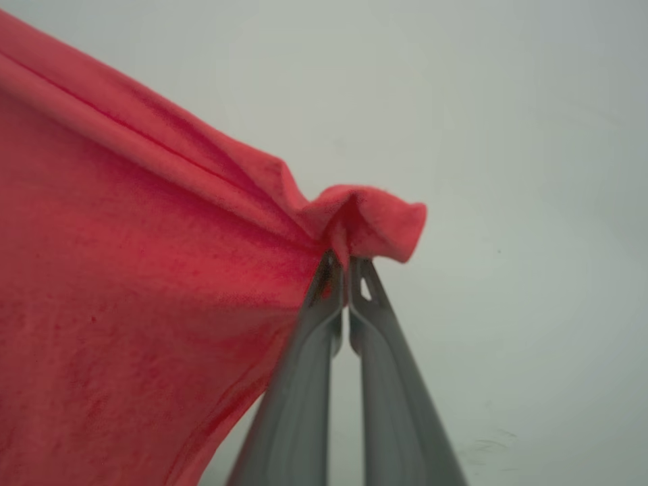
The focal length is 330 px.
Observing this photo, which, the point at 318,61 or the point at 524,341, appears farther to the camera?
the point at 524,341

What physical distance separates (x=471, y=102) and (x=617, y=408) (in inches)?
16.23

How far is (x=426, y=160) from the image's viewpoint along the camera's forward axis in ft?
1.03

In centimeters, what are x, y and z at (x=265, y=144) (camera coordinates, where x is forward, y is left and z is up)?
(33.3, 5.8, 9.9)

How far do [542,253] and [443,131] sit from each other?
165 mm

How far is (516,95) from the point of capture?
285mm

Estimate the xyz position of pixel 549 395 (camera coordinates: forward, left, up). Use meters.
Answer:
(0.381, -0.275, -0.187)

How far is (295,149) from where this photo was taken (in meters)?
0.33

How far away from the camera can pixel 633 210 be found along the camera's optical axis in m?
0.30

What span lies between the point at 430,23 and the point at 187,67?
23.0 centimetres

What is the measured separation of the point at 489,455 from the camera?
0.42m

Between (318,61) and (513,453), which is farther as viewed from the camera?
(513,453)

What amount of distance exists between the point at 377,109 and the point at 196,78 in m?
0.18

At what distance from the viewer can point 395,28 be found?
283 millimetres

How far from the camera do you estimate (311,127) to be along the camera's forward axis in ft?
1.06

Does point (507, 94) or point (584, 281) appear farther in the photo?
point (584, 281)

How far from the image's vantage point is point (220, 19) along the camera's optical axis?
0.991ft

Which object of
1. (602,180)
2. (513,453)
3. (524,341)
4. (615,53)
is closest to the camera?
(615,53)

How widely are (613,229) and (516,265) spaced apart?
0.10 metres

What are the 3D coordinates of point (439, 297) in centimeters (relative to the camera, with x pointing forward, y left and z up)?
(36.1, -12.8, -6.1)

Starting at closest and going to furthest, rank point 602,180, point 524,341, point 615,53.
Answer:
point 615,53, point 602,180, point 524,341

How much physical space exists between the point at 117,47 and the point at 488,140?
14.56 inches

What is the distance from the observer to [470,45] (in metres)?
0.28
